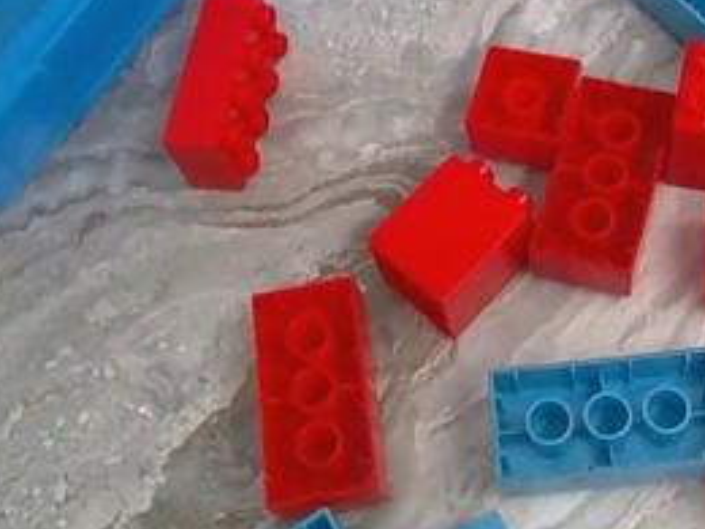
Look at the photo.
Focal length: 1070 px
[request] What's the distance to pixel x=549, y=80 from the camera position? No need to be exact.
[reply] Roughly 34 cm
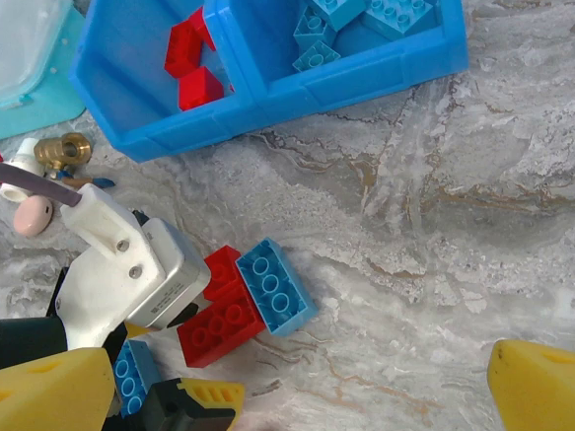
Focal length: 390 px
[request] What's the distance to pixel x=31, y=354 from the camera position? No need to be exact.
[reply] Roughly 18 cm
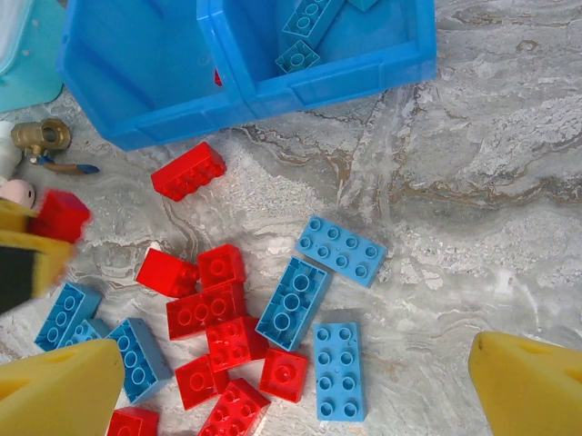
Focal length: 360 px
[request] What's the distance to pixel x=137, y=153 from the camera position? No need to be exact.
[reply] Roughly 40 cm
